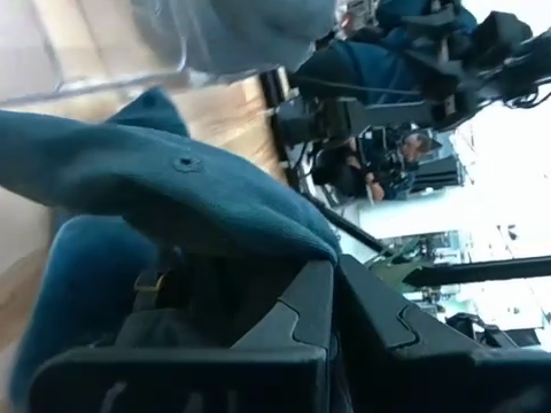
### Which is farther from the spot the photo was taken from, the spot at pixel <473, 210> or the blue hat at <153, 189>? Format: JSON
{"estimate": "spot at pixel <473, 210>"}

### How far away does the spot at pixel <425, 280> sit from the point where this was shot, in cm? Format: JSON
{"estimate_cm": 75.5}

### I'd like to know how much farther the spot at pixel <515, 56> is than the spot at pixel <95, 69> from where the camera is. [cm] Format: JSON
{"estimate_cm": 11.9}

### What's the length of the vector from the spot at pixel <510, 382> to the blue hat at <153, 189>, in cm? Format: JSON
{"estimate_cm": 10.2}

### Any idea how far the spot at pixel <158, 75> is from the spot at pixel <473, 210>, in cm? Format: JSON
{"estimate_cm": 456.1}

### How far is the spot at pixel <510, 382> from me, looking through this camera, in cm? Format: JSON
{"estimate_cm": 3.4}

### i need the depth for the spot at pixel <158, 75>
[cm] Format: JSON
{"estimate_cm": 42.9}

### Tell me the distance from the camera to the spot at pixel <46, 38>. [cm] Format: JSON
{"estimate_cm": 30.1}

